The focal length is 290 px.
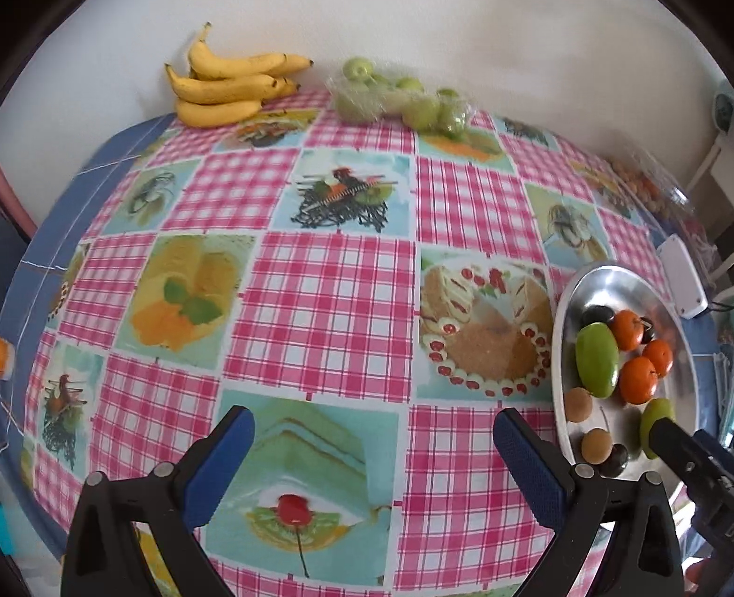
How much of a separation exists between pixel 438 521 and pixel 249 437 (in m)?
0.119

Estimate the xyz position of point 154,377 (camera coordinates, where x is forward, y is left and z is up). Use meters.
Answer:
(0.160, 0.154, -0.052)

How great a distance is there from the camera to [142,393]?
15.3cm

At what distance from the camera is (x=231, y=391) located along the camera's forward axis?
160 mm

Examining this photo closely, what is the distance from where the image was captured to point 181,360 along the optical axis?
168 mm

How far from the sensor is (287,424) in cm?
15.2

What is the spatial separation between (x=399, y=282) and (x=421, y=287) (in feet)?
0.051

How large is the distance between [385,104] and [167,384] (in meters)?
0.340

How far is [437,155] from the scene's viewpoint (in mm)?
279

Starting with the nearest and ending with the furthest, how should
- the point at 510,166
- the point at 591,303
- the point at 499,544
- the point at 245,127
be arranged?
the point at 499,544
the point at 591,303
the point at 510,166
the point at 245,127

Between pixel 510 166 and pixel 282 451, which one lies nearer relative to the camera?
pixel 282 451

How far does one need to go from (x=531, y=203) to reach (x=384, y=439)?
265mm

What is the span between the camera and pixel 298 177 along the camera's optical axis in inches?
10.04

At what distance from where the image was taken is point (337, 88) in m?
0.258

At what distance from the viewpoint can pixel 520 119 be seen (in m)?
0.362

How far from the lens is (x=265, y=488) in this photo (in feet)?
0.433

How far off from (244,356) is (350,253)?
0.105 metres

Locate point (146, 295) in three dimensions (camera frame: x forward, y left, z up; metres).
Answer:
(0.192, 0.186, 0.007)

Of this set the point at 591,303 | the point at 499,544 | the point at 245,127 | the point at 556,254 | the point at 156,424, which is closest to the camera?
the point at 499,544

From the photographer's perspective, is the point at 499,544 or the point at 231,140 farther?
the point at 231,140

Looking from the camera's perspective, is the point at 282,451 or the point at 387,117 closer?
the point at 282,451

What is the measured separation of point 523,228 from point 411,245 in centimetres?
11.8

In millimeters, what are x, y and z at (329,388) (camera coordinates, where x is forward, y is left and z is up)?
(165, 23, -53)
